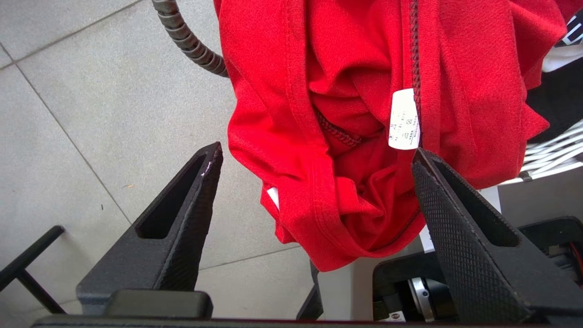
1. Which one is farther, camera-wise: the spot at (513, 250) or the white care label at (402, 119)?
the white care label at (402, 119)
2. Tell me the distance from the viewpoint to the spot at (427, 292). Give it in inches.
roughly 18.6 inches
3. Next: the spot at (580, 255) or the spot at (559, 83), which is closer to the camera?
the spot at (559, 83)
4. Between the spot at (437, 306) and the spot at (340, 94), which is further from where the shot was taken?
the spot at (437, 306)
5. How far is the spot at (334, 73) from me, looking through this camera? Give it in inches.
roughly 5.3 inches
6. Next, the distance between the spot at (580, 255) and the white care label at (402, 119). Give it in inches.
roughly 19.3 inches
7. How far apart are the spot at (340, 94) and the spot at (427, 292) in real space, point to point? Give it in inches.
roughly 17.8 inches
